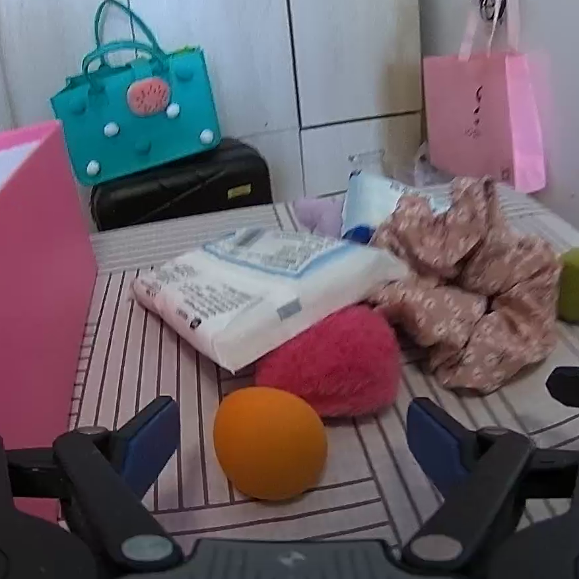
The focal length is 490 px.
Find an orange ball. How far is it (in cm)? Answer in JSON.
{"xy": [270, 442], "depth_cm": 16.4}
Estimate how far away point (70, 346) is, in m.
0.245
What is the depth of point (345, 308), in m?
0.213
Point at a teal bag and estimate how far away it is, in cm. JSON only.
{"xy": [138, 96], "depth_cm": 80.7}
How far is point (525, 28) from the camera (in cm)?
74.9
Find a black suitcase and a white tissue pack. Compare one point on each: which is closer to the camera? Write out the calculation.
Black suitcase: pixel (181, 185), depth ≈ 89.1 cm
White tissue pack: pixel (267, 287), depth ≈ 21.6 cm
Depths: 21.6 < 89.1
Answer: white tissue pack
